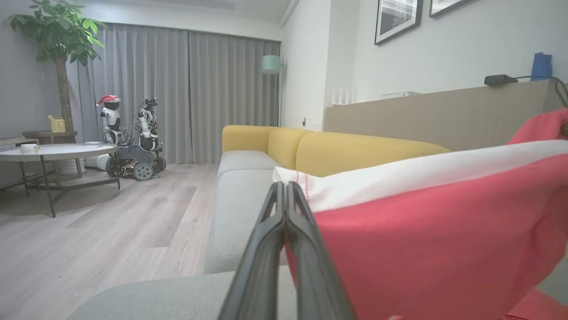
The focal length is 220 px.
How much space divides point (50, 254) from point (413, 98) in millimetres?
1986

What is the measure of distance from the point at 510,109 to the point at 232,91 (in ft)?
11.072

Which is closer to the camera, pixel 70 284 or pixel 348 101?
pixel 70 284

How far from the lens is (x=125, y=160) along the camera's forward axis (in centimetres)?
255.6

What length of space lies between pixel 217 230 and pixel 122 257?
72.9 centimetres

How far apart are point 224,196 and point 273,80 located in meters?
2.962

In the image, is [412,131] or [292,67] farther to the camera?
[292,67]

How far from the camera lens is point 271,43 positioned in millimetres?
3480

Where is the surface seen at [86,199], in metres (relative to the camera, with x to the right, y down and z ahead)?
(-1.695, 0.252, 1.802)

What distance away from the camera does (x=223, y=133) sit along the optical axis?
9.249 ft

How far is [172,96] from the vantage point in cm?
325.6

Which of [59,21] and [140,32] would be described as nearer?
[59,21]

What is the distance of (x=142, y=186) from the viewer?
7.288 ft

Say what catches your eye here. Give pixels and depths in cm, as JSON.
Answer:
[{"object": "tall potted plant", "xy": [57, 30], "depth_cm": 210.4}, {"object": "pale wood-plank floor", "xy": [111, 230], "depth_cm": 133.9}]

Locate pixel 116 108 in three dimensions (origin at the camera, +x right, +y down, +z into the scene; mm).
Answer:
(-2297, -839, 2903)

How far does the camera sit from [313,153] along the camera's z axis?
4.578 ft

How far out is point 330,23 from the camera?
1800mm

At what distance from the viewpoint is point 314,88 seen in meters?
2.140
